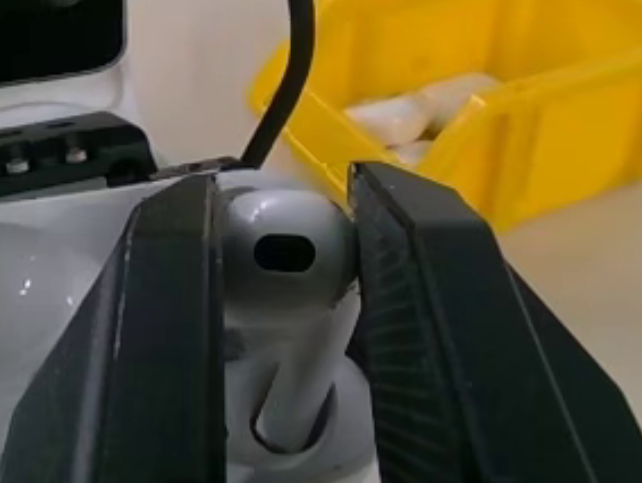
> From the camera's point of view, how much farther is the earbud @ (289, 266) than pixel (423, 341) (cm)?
2.5
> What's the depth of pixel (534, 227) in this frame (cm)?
41.3
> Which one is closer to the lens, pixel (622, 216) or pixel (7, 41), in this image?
pixel (7, 41)
